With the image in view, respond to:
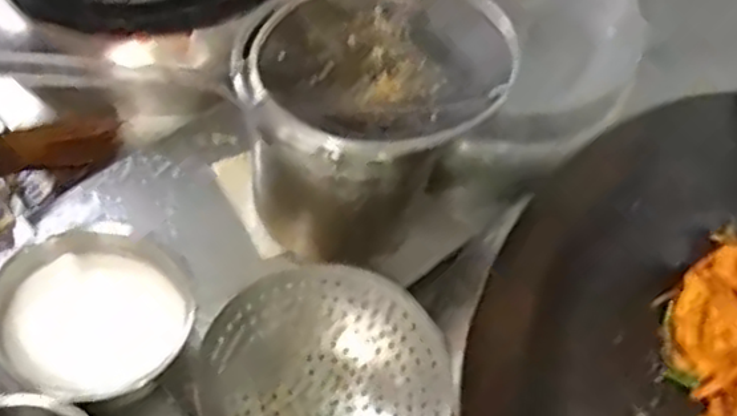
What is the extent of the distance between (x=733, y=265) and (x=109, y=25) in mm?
738

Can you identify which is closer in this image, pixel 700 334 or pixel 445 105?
pixel 700 334

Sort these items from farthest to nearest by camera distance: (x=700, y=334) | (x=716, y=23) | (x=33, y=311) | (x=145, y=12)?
(x=145, y=12) > (x=716, y=23) > (x=33, y=311) > (x=700, y=334)

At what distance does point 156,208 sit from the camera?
3.124 feet

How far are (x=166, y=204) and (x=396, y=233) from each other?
269mm

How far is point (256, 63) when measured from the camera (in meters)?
0.80

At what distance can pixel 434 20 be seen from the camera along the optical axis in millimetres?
840

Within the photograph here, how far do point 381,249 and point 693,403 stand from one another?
0.35 metres

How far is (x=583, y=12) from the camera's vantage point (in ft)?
3.25

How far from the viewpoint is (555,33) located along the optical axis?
99.8 cm

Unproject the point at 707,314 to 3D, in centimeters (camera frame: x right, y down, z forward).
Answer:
(25.4, 8.1, 66.4)

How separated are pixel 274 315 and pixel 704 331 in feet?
1.26

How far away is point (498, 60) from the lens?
79.1 centimetres

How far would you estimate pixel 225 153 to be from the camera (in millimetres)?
991

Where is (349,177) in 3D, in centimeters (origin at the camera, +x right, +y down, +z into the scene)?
(-1.8, -2.8, 77.8)

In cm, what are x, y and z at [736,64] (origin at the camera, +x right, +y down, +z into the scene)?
(33.6, -13.1, 82.5)

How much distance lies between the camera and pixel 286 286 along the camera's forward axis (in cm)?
83.6

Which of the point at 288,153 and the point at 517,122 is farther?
the point at 517,122

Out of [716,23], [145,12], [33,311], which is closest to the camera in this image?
[33,311]

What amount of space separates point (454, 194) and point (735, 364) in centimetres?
42.3

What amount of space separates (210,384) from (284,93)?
28.6 centimetres

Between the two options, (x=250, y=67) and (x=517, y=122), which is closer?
(x=250, y=67)

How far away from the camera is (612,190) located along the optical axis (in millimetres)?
611
